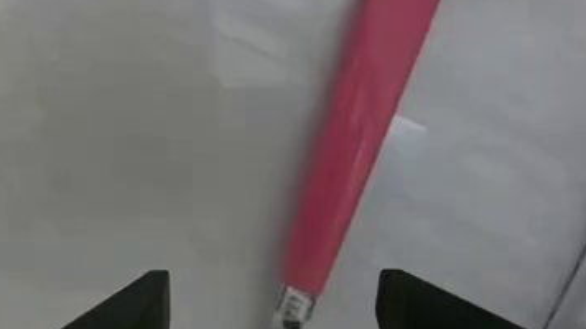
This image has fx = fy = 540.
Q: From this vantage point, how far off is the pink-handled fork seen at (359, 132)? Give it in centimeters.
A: Approx. 13.9 cm.
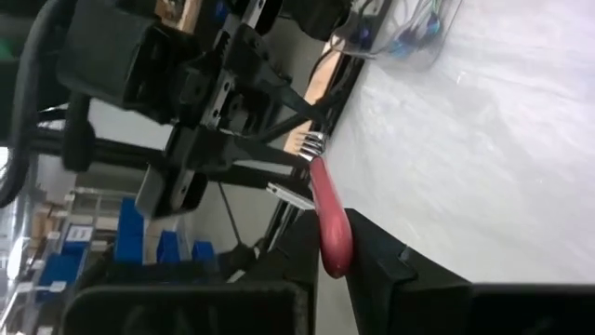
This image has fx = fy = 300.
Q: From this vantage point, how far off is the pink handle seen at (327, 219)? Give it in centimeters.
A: Approx. 9.1 cm.
